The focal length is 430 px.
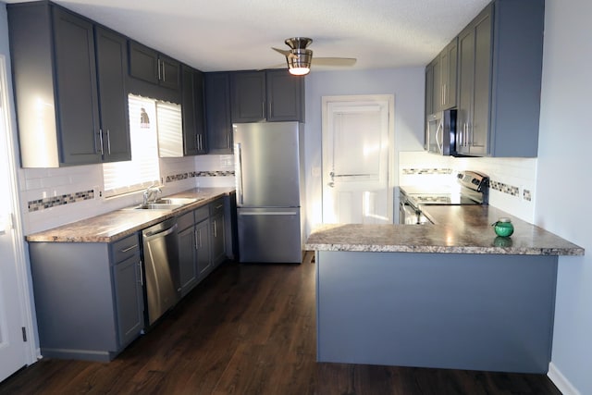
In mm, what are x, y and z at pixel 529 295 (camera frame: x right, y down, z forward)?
(1386, 582, 2539)

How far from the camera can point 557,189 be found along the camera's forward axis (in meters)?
2.60

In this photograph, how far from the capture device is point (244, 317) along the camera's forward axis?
11.9 ft

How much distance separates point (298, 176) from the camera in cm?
500

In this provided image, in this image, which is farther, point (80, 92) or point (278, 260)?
point (278, 260)

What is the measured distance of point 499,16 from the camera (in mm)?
2742

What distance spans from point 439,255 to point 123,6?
2.60 m

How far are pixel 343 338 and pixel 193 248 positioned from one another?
1.98 m

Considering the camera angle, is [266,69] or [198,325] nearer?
[198,325]

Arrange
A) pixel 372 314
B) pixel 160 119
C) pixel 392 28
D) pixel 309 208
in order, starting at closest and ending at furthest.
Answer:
pixel 372 314 → pixel 392 28 → pixel 160 119 → pixel 309 208

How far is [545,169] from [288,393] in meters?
2.14

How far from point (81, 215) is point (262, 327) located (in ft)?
5.58

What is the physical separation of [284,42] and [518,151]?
2.13 meters

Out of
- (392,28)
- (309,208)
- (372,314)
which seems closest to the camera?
(372,314)

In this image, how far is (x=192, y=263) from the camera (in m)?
4.18

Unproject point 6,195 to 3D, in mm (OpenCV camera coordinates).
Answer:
(-1849, -12, 2729)

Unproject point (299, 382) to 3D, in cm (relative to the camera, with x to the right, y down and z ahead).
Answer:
(2, 113, 262)

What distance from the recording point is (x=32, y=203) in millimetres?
2916

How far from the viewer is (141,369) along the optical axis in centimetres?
282

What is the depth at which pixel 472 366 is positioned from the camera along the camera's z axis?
105 inches

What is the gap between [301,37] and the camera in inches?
143

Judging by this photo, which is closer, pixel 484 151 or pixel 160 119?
pixel 484 151

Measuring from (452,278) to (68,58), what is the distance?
2877mm
